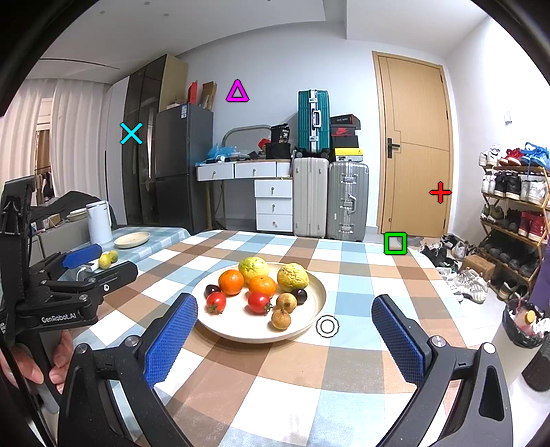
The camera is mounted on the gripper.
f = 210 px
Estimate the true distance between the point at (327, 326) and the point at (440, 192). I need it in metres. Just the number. 2.58
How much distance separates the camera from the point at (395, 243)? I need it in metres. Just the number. 1.96
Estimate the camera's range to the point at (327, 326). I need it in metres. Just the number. 0.26
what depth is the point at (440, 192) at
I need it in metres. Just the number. 1.98
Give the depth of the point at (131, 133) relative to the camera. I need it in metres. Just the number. 2.01
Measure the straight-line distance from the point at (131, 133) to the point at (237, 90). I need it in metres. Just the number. 1.53
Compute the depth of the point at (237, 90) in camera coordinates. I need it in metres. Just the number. 2.07
